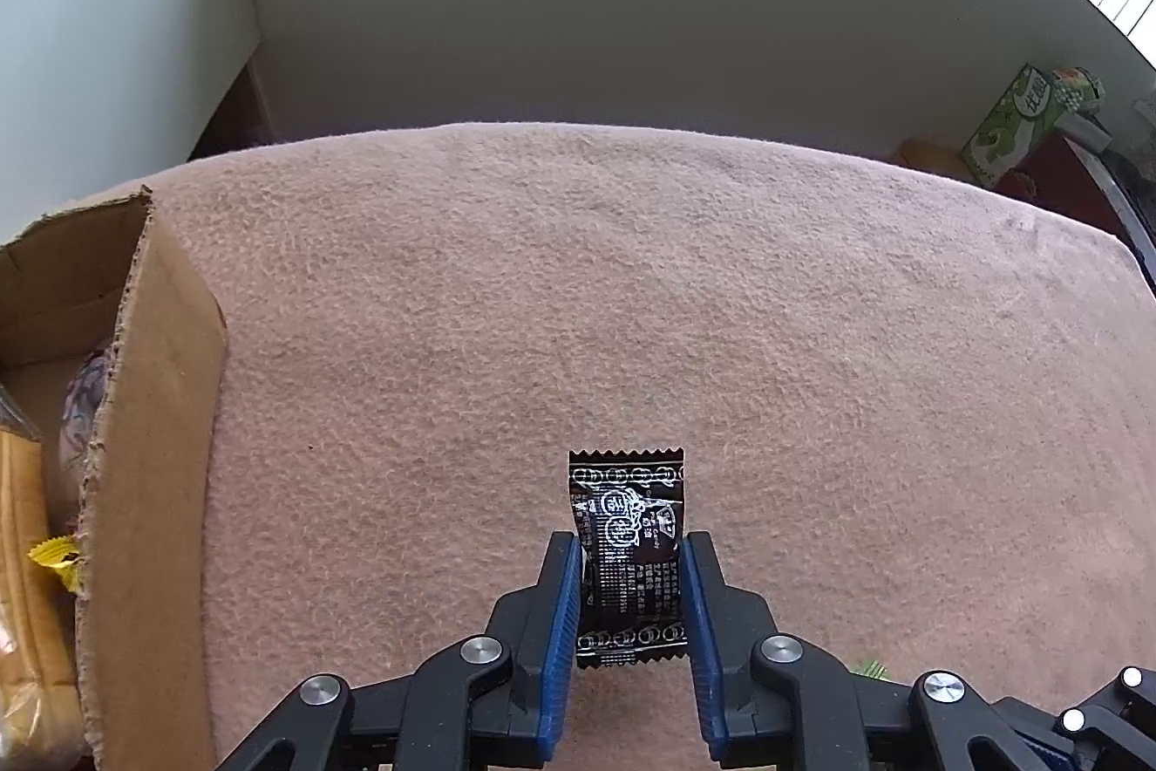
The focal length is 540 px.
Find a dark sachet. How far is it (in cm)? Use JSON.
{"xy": [629, 497], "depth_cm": 12.7}
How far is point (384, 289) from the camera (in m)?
0.165
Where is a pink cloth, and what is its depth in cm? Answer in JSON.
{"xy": [924, 394], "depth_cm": 19.4}
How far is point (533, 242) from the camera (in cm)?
18.5
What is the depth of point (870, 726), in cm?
6.5
